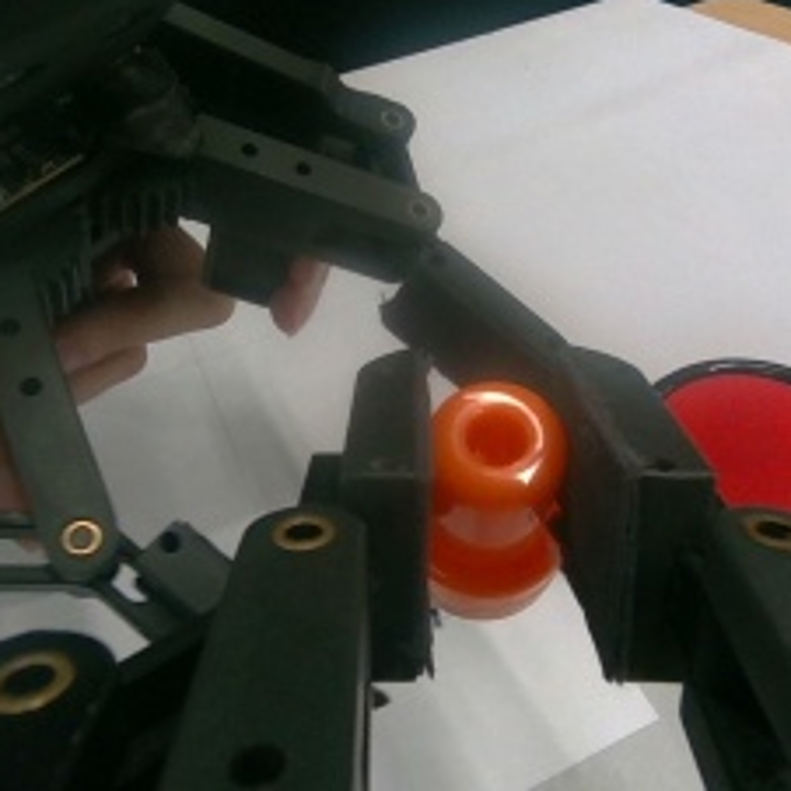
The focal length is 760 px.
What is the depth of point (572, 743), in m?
0.172
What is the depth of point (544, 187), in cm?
36.3
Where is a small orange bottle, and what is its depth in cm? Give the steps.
Pixel: (495, 428)
Edge pixels: (494, 618), (502, 384)
Size in the image = √((502 - 494)² + (618 - 384)²) = 234 px
Actual size ≈ 2.9 cm
Depth = focal length × actual size / size in the image = 760 × 2.9 / 234 = 9.4 cm
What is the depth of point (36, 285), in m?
0.115
